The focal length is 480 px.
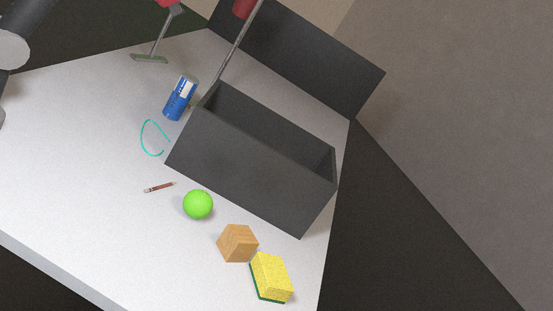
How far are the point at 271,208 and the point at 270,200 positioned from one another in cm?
2.2

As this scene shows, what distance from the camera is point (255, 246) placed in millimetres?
987

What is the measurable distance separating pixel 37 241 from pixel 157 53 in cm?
109.8

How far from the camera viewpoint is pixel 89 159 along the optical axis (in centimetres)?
100.7

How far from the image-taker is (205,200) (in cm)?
101.1

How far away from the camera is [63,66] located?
1.277 meters

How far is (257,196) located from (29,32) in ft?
1.936

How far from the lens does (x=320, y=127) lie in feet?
6.812

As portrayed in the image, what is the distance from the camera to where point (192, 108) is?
1.500m

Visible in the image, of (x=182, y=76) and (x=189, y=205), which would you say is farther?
(x=182, y=76)

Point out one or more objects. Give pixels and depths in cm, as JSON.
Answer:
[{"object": "cube", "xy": [237, 243], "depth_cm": 95.5}, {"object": "can", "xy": [180, 97], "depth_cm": 132.4}, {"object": "pen", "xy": [159, 187], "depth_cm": 104.8}, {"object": "sponge", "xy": [270, 278], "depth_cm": 93.8}]

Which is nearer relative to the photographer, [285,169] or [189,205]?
[189,205]

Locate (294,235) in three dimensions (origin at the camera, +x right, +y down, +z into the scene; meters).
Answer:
(0.045, 0.197, 1.196)

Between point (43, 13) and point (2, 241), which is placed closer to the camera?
point (2, 241)

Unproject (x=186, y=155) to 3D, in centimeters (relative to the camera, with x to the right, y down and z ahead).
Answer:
(-21.2, -0.1, 113.7)

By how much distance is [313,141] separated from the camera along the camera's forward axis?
1360mm

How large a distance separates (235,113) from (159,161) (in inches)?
11.34

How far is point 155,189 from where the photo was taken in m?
1.035
